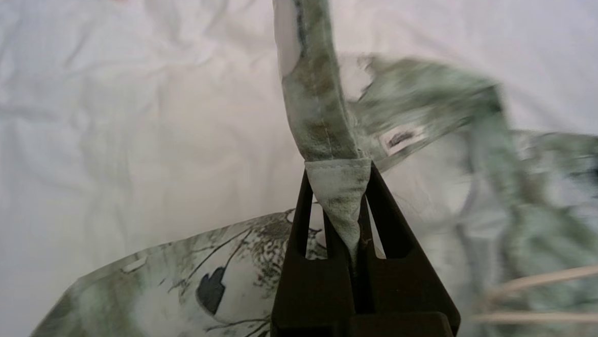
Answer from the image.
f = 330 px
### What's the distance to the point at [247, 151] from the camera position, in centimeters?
31.0 cm

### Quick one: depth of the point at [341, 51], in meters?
0.387 m

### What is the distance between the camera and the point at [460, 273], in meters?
0.254 m

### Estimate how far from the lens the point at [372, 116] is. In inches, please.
12.9 in

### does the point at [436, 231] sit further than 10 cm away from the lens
Yes

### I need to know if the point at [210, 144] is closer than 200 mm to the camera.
No

